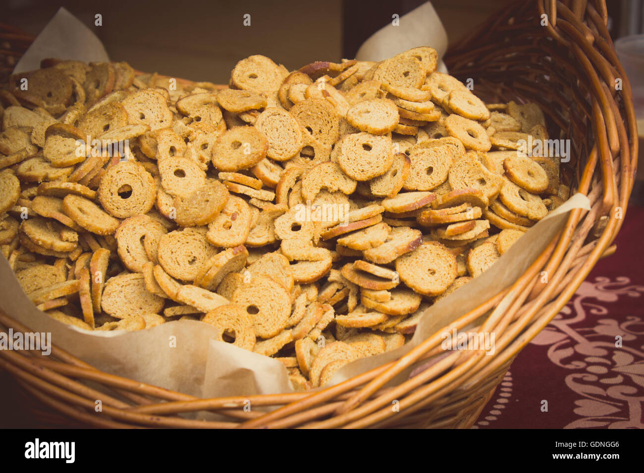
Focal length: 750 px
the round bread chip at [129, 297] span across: 3.9 cm
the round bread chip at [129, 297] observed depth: 47.0 cm
